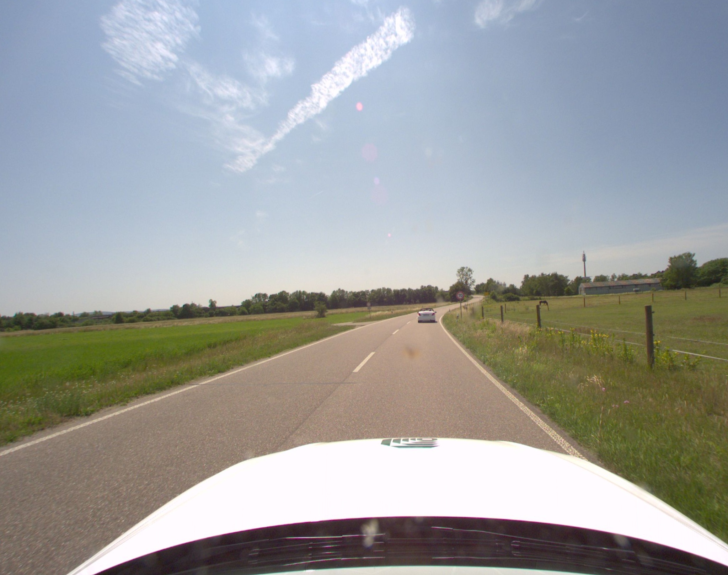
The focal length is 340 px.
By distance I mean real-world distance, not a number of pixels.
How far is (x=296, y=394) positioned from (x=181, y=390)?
99.8 inches

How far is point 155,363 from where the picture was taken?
15119 mm

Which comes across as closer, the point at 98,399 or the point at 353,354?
the point at 98,399

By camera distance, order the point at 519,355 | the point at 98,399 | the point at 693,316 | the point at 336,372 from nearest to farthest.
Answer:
the point at 98,399
the point at 519,355
the point at 336,372
the point at 693,316

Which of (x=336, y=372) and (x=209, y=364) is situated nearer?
(x=336, y=372)

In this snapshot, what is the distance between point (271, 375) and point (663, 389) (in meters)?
7.92

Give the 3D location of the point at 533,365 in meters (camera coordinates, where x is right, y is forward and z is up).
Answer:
(3.86, 7.34, -1.74)

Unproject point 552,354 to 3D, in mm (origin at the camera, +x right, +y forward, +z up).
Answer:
(5390, 9183, -1893)

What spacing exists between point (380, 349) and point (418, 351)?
1.51m

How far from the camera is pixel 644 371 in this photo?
5.83 metres

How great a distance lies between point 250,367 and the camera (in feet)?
32.7

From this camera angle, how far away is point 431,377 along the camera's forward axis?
24.6 feet

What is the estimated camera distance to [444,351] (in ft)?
38.1

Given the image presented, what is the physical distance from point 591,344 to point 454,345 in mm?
5590

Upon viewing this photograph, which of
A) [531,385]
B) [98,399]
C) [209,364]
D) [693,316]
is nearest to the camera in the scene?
[531,385]

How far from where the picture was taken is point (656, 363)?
6862mm

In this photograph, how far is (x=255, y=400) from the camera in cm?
612

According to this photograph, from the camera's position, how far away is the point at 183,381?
7.92 metres

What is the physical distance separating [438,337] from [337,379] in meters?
10.4

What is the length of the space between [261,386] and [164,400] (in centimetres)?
163

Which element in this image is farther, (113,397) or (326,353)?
(326,353)

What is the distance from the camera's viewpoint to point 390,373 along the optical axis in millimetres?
8108

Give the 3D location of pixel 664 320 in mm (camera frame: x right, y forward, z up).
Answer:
(18904, 19481, -2024)
